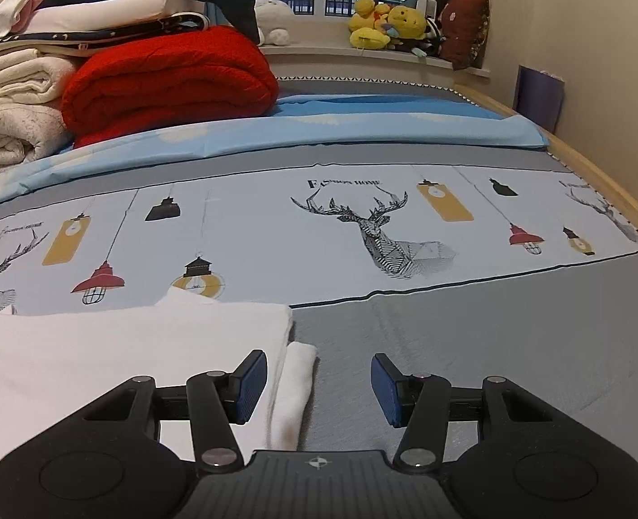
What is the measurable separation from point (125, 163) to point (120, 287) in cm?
38.6

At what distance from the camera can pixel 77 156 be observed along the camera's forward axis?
647 millimetres

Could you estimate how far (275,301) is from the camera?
35.3 cm

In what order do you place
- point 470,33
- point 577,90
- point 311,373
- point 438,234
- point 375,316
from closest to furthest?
point 311,373 < point 375,316 < point 438,234 < point 577,90 < point 470,33

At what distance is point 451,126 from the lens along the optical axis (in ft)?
2.543

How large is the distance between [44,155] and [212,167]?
0.545 meters

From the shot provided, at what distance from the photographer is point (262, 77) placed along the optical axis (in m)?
0.756

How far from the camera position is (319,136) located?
69.2cm

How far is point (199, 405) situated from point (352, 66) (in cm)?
141.5

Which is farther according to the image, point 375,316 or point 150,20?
point 150,20

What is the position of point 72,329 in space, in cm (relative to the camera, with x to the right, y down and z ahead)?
(-27.5, 7.3, 29.7)

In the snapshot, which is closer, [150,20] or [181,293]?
[181,293]

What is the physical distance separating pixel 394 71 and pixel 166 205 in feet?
3.849

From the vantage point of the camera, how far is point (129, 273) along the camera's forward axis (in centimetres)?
37.7

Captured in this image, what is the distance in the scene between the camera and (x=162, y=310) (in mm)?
331

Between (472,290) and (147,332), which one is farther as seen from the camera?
(472,290)

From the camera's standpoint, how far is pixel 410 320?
33.8 cm

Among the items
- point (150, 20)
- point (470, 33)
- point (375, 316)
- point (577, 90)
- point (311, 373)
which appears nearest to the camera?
point (311, 373)

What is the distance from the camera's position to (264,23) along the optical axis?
1.083 m

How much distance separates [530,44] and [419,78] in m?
0.603

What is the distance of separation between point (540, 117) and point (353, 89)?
0.795 metres

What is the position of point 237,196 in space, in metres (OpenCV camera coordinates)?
(-0.129, -0.100, 0.518)

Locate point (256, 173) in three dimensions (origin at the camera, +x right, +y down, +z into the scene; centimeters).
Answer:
(-11.1, -15.3, 58.1)
